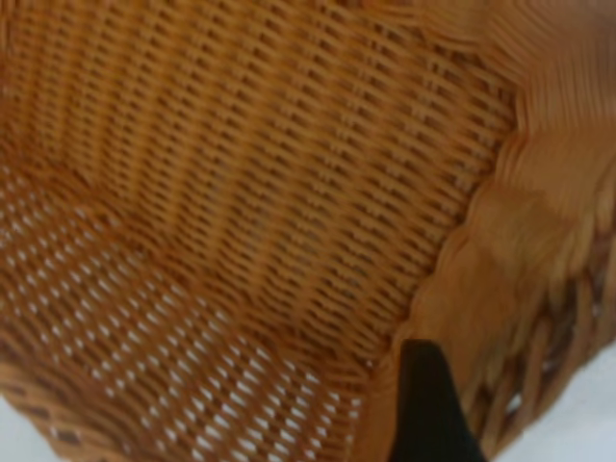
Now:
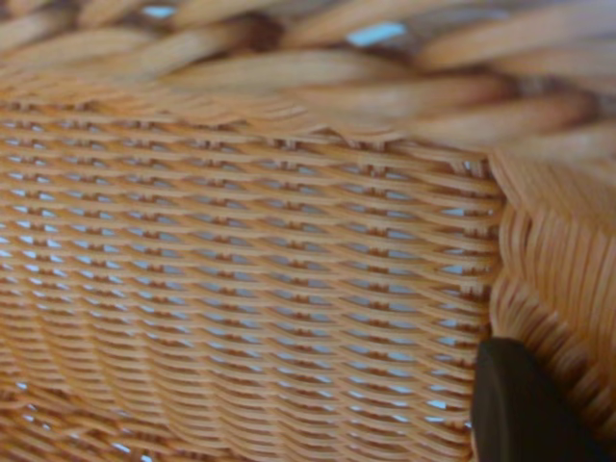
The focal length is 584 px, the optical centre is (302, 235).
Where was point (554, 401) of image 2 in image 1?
on the gripper
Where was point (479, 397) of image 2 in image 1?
on the gripper
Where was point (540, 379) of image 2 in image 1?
on the gripper
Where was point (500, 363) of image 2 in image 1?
on the gripper
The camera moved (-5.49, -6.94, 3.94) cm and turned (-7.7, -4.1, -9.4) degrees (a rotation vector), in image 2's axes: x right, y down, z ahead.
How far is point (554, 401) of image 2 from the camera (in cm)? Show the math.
Match in image 1: it moves with the camera, so can't triangulate
Estimated depth ~ 9.9 cm
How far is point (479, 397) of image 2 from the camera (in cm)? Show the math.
Match in image 1: it moves with the camera, so can't triangulate
Estimated depth ~ 12.2 cm
